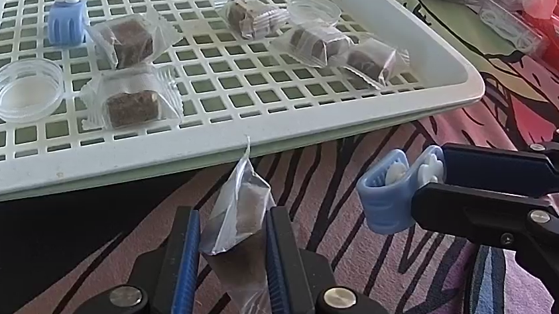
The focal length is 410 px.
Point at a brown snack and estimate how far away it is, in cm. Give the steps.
Pixel: (124, 110)
Endpoints: (104, 112), (159, 104)
Size in the image = √((159 - 104)² + (112 - 104)²) = 56 px
True size ≈ 2.5 cm
Distance = focal length · true size / size in the image = 410 · 2.5 / 56 = 18.3 cm
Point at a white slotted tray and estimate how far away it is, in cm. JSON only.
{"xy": [242, 92], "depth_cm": 21.9}
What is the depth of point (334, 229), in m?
0.174
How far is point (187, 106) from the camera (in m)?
0.205
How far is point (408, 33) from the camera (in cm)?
27.4
